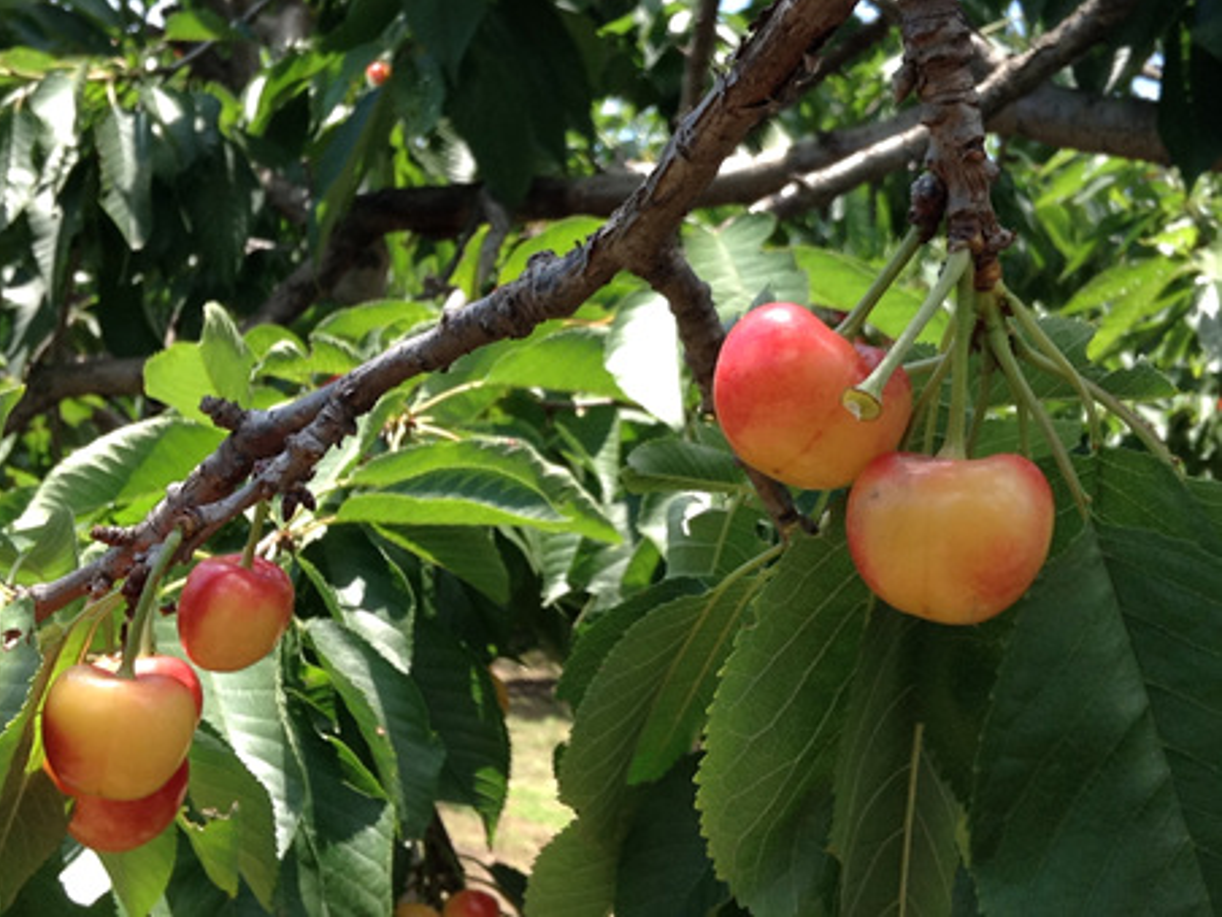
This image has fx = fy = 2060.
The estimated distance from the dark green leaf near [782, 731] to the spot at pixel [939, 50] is 95 mm.
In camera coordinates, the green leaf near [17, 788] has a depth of 292 mm.
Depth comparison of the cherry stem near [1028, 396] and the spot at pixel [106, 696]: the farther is the spot at pixel [106, 696].
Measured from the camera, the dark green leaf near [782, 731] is 279 mm away.
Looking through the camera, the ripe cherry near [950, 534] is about 239 mm away.
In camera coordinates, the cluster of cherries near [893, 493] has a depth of 243 mm.
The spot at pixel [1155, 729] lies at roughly 239 mm from the camera.
